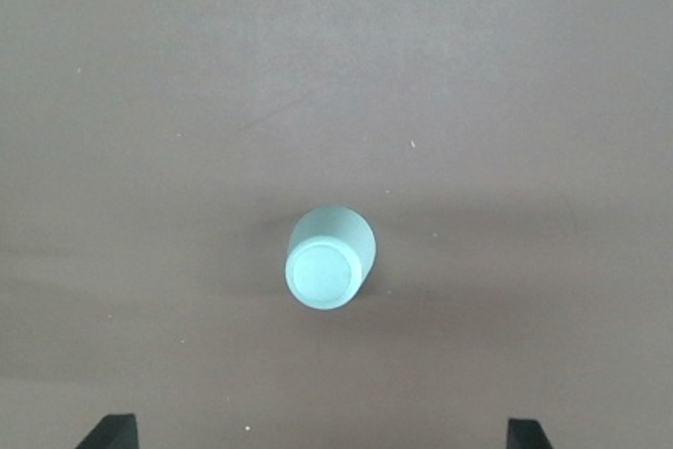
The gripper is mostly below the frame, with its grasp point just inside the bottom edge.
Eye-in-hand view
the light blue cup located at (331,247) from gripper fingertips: 294 millimetres
